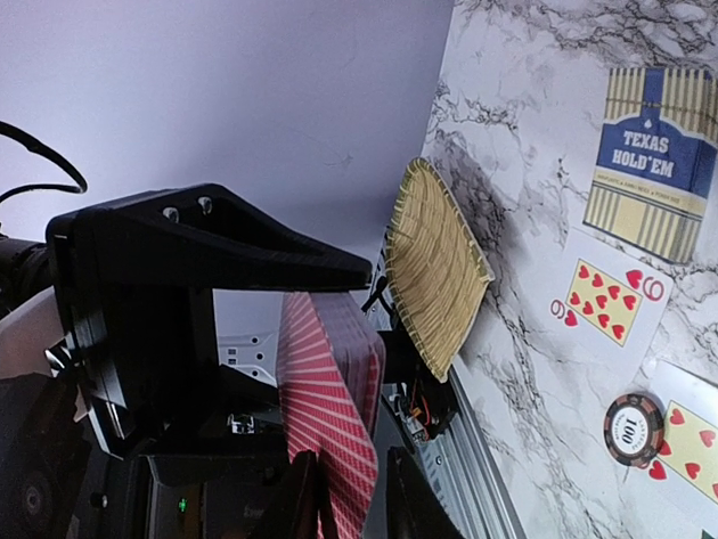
Operator: Which of the spot at (424, 374) and the spot at (95, 390) is at the front, depth-wise?
Robot: The spot at (95, 390)
Operator: Which of the spot at (299, 308) and the spot at (417, 88) is at the front, depth-wise?
Robot: The spot at (299, 308)
Operator: Work out how far the spot at (424, 374) is from the spot at (95, 390). Use cm.
Robot: Roughly 34.5 centimeters
Operator: How far away from the viewer does the spot at (432, 226) sit, in cm?
Robot: Roughly 42.2 centimeters
Operator: How far are the spot at (381, 19) and the spot at (411, 411) from each other, in cm?
Robot: Roughly 46.6 centimeters
Operator: please estimate depth for the spot at (411, 411)
Use cm.
Robot: Roughly 42.2 centimeters
Operator: the depth at the spot at (381, 19), in cm?
Robot: Roughly 41.2 centimeters
